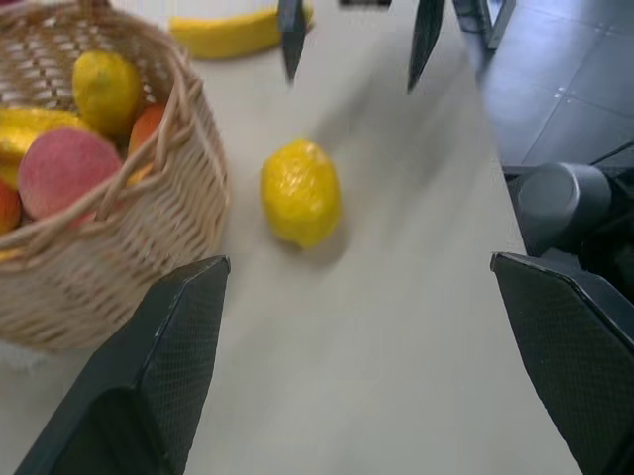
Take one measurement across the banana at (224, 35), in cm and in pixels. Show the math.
Physical size: about 3.3 cm
Edges: (223, 19), (227, 57)
Size in the image = sqrt((227 - 223)^2 + (57 - 19)^2) = 38 px
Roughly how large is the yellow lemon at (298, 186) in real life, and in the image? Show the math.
Physical size: about 6.8 cm
Edges: (287, 145), (314, 244)
Size in the image = sqrt((314 - 287)^2 + (244 - 145)^2) = 103 px
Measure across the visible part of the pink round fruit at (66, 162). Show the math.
Physical size: about 5.4 cm
Edges: (20, 195), (101, 138)
Size in the image = sqrt((101 - 20)^2 + (195 - 138)^2) = 99 px
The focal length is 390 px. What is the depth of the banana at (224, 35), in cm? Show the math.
Depth = focal length * physical size / size in the image = 390 * 3.3 / 38 = 33.9 cm
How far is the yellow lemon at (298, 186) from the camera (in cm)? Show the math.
Depth = focal length * physical size / size in the image = 390 * 6.8 / 103 = 25.7 cm
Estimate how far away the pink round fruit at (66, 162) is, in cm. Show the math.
Depth = focal length * physical size / size in the image = 390 * 5.4 / 99 = 21.3 cm
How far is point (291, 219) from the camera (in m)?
0.238
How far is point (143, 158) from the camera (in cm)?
16.1
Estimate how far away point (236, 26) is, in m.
0.350
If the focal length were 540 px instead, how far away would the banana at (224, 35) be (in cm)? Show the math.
Depth = focal length * physical size / size in the image = 540 * 3.3 / 38 = 46.9 cm
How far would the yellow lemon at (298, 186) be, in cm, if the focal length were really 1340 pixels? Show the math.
Depth = focal length * physical size / size in the image = 1340 * 6.8 / 103 = 88.5 cm
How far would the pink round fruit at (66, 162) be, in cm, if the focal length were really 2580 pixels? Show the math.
Depth = focal length * physical size / size in the image = 2580 * 5.4 / 99 = 140.7 cm
